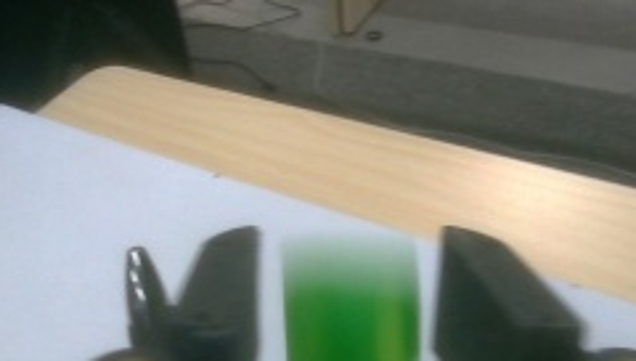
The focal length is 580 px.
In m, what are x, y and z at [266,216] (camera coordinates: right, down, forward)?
(-0.028, 0.020, 0.314)

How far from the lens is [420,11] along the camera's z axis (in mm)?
1803

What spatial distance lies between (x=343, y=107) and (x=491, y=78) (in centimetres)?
43.4

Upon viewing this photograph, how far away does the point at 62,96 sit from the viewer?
45.5 centimetres

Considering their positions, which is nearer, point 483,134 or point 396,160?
point 396,160

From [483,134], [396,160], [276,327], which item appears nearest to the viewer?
[276,327]

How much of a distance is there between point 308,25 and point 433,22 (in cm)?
36.8

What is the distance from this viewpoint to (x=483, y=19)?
5.706 feet

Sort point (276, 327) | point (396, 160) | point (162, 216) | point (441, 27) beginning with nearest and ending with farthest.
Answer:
1. point (276, 327)
2. point (162, 216)
3. point (396, 160)
4. point (441, 27)

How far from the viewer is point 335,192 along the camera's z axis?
0.352m

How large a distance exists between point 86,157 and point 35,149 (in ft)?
0.130

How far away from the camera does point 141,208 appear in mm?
327

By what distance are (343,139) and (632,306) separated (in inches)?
7.87

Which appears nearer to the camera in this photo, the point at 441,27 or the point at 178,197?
the point at 178,197

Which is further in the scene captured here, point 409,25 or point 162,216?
point 409,25

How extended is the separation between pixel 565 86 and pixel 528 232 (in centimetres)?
127.2

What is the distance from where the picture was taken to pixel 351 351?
0.086 m

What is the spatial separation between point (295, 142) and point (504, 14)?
5.035 ft

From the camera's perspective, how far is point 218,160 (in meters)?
0.384

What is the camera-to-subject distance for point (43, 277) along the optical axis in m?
0.294

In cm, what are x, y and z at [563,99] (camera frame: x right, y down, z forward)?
(60.2, -19.6, 146.4)

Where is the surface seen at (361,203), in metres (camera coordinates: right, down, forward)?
(0.026, 0.014, 0.344)

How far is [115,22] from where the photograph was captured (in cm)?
127.4
